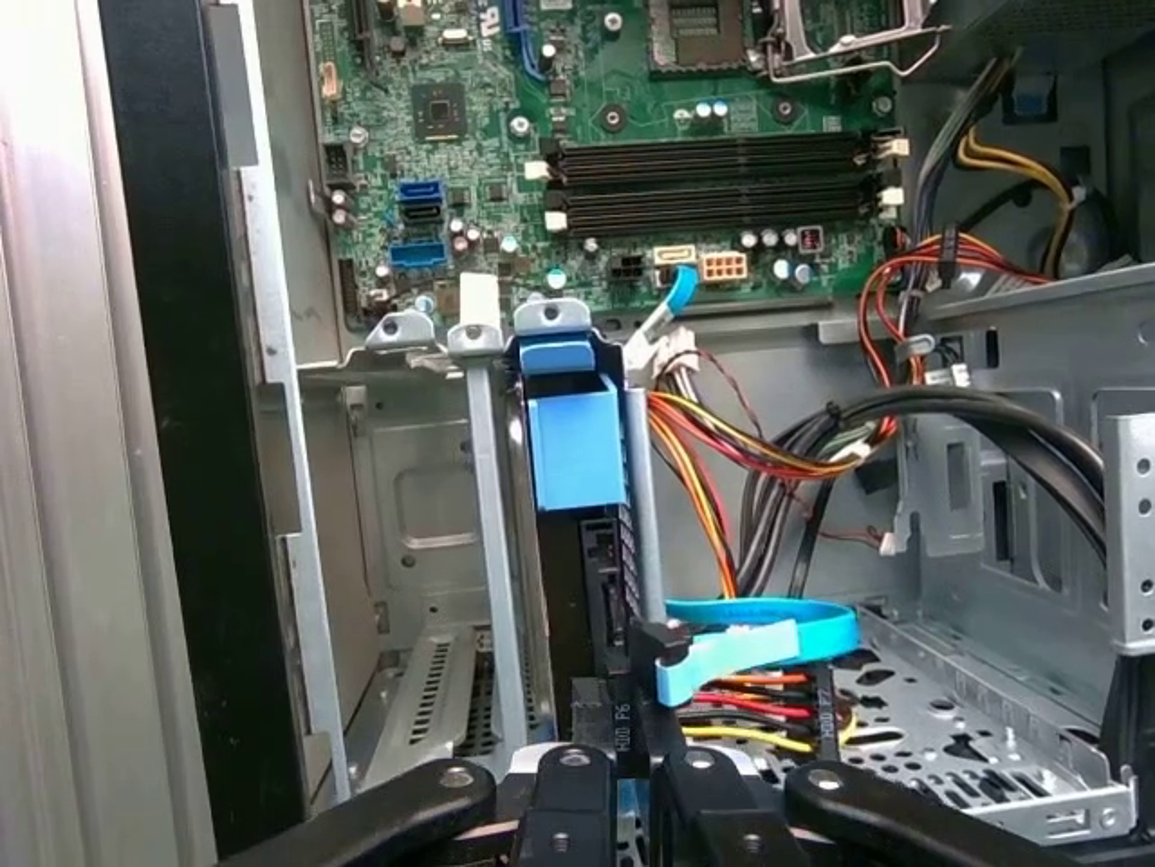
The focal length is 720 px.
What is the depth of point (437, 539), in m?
0.324
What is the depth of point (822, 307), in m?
0.330
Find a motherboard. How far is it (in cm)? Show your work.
Position in the image: (574, 149)
Endpoints: (323, 164), (887, 140)
Size in the image = sqrt((887 - 323)^2 + (164 - 140)^2) = 565 px
Physical size ≈ 23.7 cm
Distance = focal length * physical size / size in the image = 720 * 23.7 / 565 = 30.2 cm
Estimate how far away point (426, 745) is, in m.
0.213
